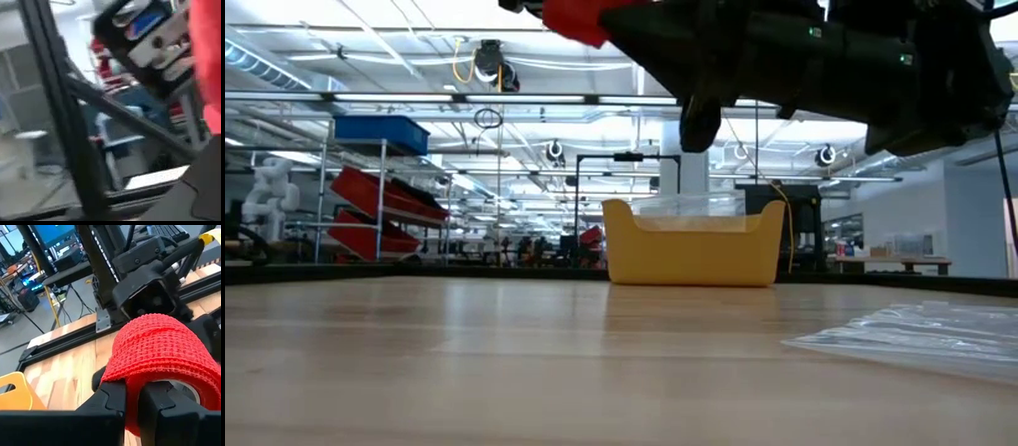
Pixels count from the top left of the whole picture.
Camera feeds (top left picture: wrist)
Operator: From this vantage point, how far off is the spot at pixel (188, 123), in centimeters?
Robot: 241.2 cm
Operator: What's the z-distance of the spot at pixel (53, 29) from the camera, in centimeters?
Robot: 54.0 cm
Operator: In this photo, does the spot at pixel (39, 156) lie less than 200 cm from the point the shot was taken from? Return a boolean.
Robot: false
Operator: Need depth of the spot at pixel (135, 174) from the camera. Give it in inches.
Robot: 94.4 in
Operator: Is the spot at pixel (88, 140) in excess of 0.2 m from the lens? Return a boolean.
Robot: true
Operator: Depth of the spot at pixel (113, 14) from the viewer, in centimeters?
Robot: 17.8 cm
